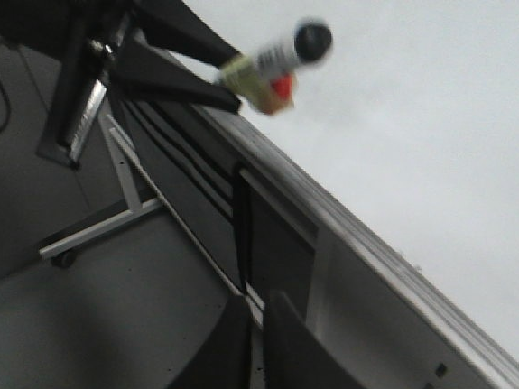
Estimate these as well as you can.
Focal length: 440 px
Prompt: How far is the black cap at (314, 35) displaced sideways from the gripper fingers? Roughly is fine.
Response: right: 1 inch

